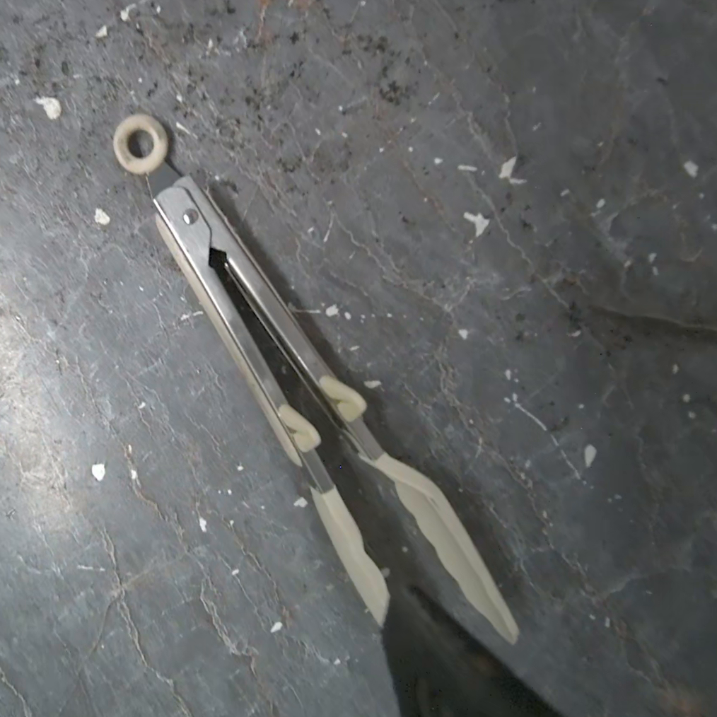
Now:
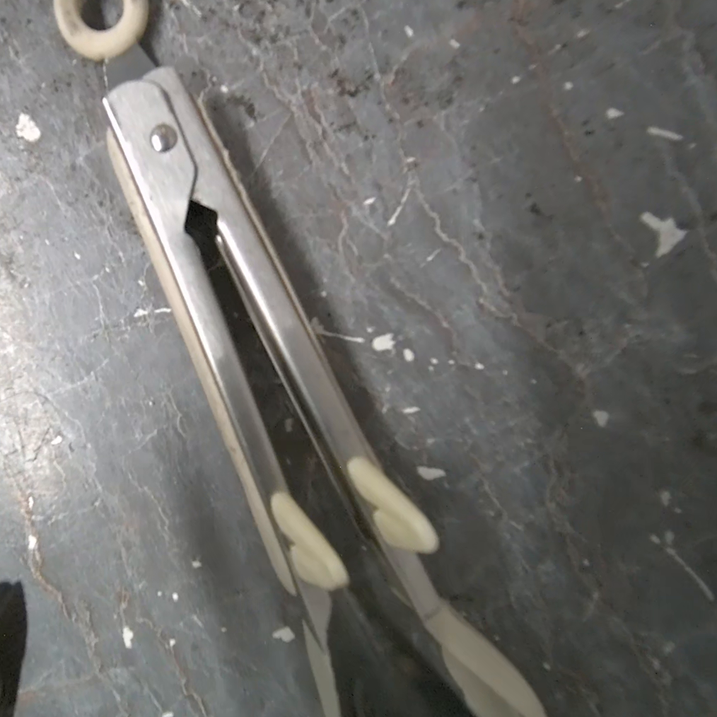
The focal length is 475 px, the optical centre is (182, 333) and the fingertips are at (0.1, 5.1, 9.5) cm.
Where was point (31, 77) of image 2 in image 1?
[100, 187]
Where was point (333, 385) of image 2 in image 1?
[306, 340]
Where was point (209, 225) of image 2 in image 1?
[221, 259]
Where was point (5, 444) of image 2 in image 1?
[109, 413]
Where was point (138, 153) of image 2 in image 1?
[177, 227]
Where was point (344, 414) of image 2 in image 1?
[314, 355]
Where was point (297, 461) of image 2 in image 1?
[292, 391]
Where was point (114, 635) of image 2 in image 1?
[194, 525]
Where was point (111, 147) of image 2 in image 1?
[158, 224]
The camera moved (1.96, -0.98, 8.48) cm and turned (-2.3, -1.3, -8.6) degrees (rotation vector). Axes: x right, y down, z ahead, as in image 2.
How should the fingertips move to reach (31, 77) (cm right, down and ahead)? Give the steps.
Same point in image 1: (100, 187)
Lens distortion: small
Corrected for the turn = (100, 187) rotated by (2.3, 1.3, 8.6) degrees = (134, 156)
Disparity in x = 134 − 31 = 103 px
Pixels from centre = 134 − 182 = -48 px
Depth = (focal length × move right − pixels from centre × move ahead) ÷ disparity = (475 × 1.96 − (-48) × 8.48) ÷ 103 = (931 − (-407.04)) ÷ 103 = 1338.04 ÷ 103 = 13.0 cm
Right of the camera ≈ -4.1 cm
Down from the camera ≈ -6.5 cm
Offset = (right, down, depth) − fingertips = (-4.1, -6.5, 13.0) − (0.1, 5.1, 9.5) = (-4.2, -11.6, 3.5) cm
Is that point where the fingertips would close? no
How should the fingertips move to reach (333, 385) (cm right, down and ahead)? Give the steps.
Same point in image 1: (306, 340)
Lens distortion: small
Corrected for the turn = (306, 340) rotated by (2.3, 1.3, 8.6) degrees = (316, 340)
Disparity in y = 340 − 385 = -45 px
Pixels from centre = 340 − 333 = 7 px
Depth = (focal length × move down − pixels from centre × move ahead) ÷ disparity = (475 × (-0.98) − 7 × 8.48) ÷ (-45) = (-465.5 − 59.36) ÷ (-45) = -524.86 ÷ (-45) = 11.7 cm
Right of the camera = (x − centre x) × depth ÷ focal length = (333 − 182) × 11.7 ÷ 475 = 3.7 cm
Down from the camera = (y − centre y) × depth ÷ focal length = (385 − 333) × 11.7 ÷ 475 = 1.3 cm
Offset = (right, down, depth) − fingertips = (3.7, 1.3, 11.7) − (0.1, 5.1, 9.5) = (3.6, -3.8, 2.2) cm
Is that point where the fingertips would close? no
